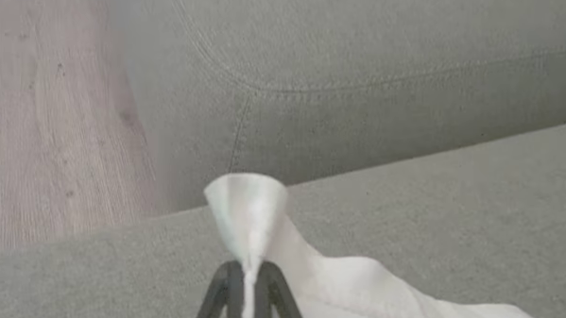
(1) Which is the more faraway one, the spot at pixel (159, 67) or the spot at pixel (26, 161)?
[1] the spot at pixel (26, 161) [2] the spot at pixel (159, 67)
Solution: [1] the spot at pixel (26, 161)
(2) Which is the more faraway one, the spot at pixel (62, 150) or the spot at pixel (329, 32)?
[1] the spot at pixel (62, 150) [2] the spot at pixel (329, 32)
Solution: [1] the spot at pixel (62, 150)
(3) Which is the more faraway one, the spot at pixel (132, 169) or the spot at pixel (140, 305)?
[1] the spot at pixel (132, 169) [2] the spot at pixel (140, 305)
Solution: [1] the spot at pixel (132, 169)
(4) What is the depth value of the spot at pixel (50, 23)?
[1] 555 millimeters [2] 1019 millimeters
Solution: [2] 1019 millimeters
(5) Measure the straight-line distance from the spot at pixel (132, 169) to the spot at pixel (50, 23).
[1] 238 millimeters [2] 499 millimeters [3] 1044 millimeters
Solution: [2] 499 millimeters
